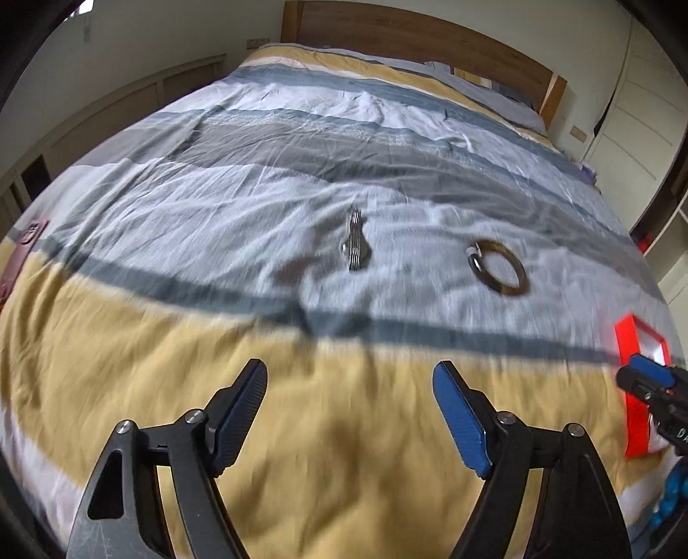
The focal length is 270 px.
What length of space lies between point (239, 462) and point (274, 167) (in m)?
0.31

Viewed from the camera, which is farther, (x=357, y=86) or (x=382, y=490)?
(x=357, y=86)

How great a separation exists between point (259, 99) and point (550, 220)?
2.303ft

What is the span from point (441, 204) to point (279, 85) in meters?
0.71

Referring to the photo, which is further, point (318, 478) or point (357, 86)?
point (357, 86)

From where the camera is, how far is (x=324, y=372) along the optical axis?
165mm

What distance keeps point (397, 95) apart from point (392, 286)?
0.86 m

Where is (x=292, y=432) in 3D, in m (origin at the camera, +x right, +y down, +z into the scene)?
(-0.034, 0.082, 0.139)

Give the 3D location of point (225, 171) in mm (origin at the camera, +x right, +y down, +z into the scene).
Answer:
(-157, -153, 282)

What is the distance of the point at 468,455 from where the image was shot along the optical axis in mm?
68

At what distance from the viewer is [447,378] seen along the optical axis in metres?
0.10

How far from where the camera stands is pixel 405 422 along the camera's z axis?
0.15 m

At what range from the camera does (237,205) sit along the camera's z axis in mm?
245

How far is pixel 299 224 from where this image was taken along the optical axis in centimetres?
24.1

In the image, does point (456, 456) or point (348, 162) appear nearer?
point (456, 456)

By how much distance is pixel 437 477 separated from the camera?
0.431ft

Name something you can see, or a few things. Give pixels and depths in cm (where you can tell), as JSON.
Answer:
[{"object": "striped duvet", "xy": [326, 142], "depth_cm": 36.2}, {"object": "leather strap", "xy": [19, 254]}]

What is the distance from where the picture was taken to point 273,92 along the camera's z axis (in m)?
0.56
